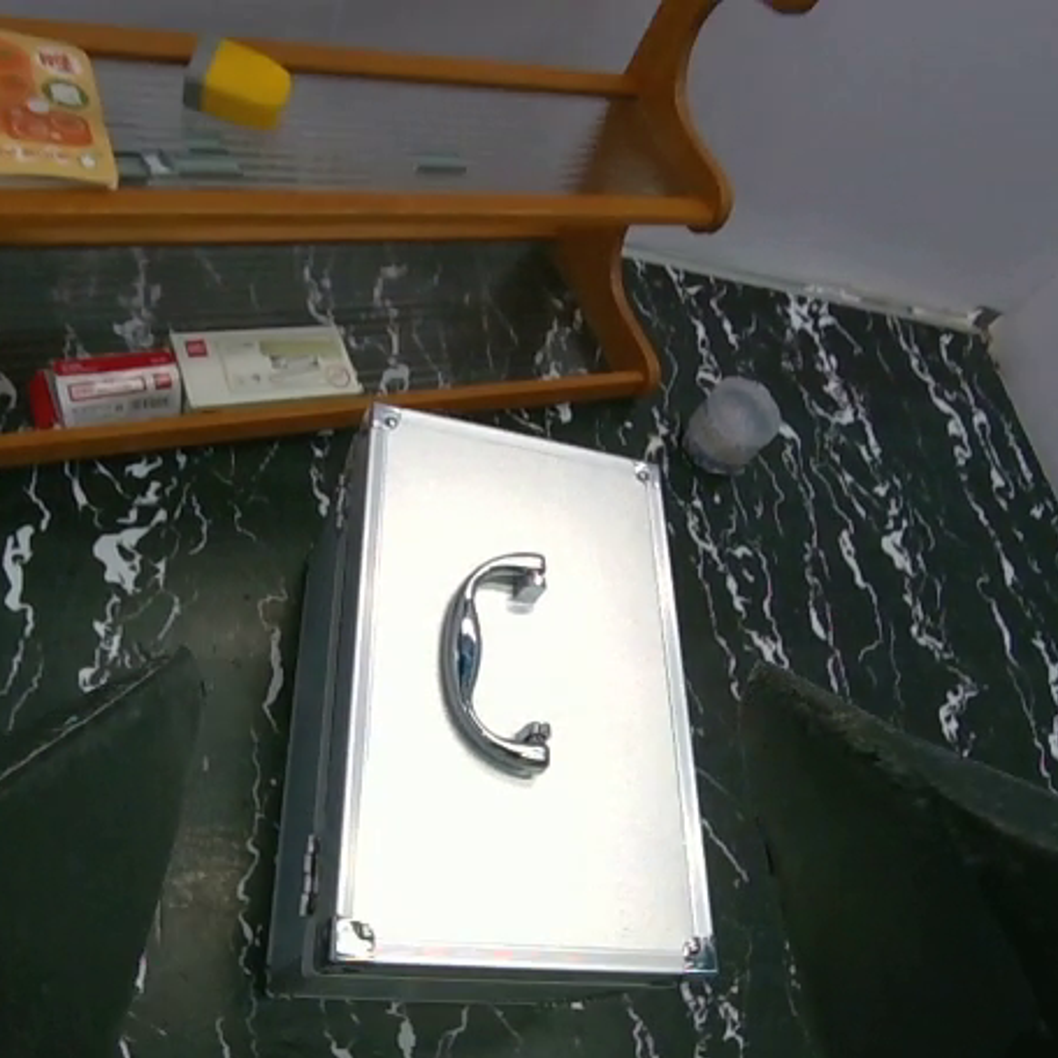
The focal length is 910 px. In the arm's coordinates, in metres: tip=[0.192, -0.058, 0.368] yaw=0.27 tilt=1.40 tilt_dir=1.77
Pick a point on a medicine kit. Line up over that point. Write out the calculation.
Medicine kit: pixel (518, 697)
Spot straight below the gripper: (209, 941)
Offset right in the picture ≈ 0.098 m
Offset up in the picture ≈ 0.084 m
Picture right, in the arm's axes = (cos(yaw), sin(yaw)) = (cos(0.27), sin(0.27)) = (0.964, 0.267)
Picture up, in the arm's axes = (-sin(yaw), cos(yaw)) = (-0.267, 0.964)
Move = offset right * picture right + offset up * picture up = 0.098 * (0.964, 0.267) + 0.084 * (-0.267, 0.964) = (0.072, 0.107) m
Goal = tip + move = (0.192, -0.058) + (0.072, 0.107) = (0.264, 0.049) m
Distance to move = sqrt(0.072^2 + 0.107^2) = 0.129 m
Lined up already (within 0.02 m)? 0.129 >= 0.02, so no
